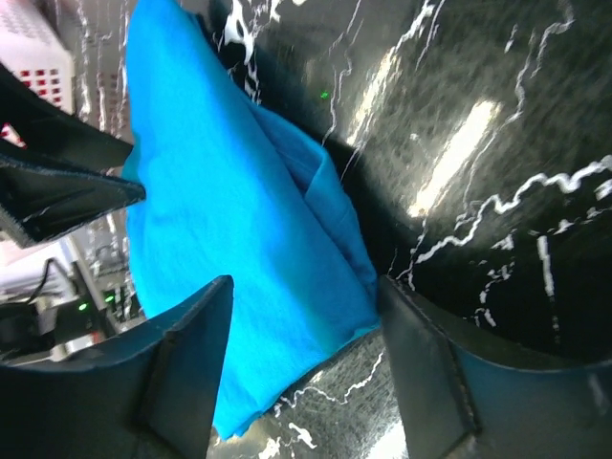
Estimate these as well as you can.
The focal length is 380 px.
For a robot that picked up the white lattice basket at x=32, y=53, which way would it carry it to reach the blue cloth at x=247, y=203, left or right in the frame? Right.
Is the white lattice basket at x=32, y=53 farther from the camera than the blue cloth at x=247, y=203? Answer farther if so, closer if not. Farther.
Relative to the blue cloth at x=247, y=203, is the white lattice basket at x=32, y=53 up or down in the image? Up.
